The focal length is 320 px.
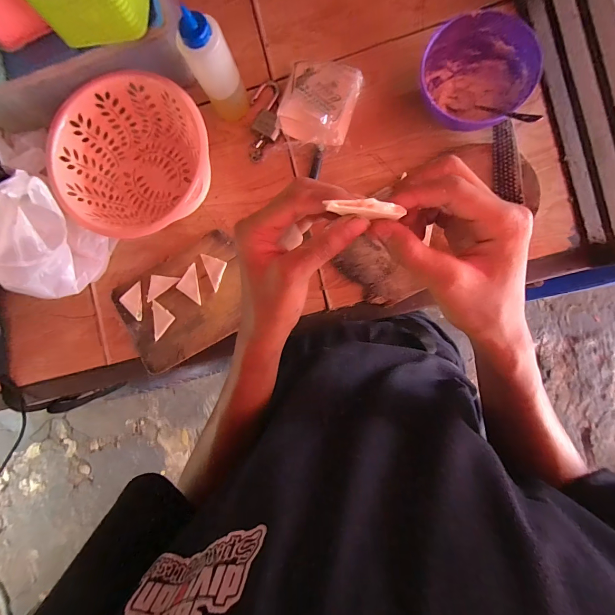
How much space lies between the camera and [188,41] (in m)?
0.411

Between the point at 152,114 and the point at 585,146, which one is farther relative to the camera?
the point at 152,114

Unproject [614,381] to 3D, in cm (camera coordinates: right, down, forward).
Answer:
(128.4, 31.0, 134.5)

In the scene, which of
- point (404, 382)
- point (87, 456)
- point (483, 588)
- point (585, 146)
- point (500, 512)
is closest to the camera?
point (483, 588)

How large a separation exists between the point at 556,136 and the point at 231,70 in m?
0.505

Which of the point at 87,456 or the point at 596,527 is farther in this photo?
the point at 87,456

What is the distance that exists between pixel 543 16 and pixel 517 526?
66.1 centimetres

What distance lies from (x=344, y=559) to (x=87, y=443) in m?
1.784

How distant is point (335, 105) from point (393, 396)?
431 millimetres

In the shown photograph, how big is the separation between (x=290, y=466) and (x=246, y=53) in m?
0.639

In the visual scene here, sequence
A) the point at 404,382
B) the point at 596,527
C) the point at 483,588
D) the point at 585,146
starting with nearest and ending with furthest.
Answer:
the point at 483,588 → the point at 596,527 → the point at 404,382 → the point at 585,146

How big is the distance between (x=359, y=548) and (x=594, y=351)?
1.669 meters

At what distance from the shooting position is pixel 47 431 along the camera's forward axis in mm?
1475

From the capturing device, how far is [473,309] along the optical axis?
0.201 m

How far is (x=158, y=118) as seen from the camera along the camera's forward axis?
543 mm

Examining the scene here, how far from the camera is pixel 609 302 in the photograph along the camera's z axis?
1344mm

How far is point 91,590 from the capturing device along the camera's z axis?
198mm

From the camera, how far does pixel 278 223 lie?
207 millimetres

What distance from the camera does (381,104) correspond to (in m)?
0.529

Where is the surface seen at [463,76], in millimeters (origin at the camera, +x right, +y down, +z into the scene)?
(243, -361, 502)

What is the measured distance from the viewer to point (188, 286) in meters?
0.537

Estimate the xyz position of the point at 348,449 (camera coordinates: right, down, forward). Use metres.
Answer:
(0.029, 0.101, 0.229)

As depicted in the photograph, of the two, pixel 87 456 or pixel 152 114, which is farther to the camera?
pixel 87 456
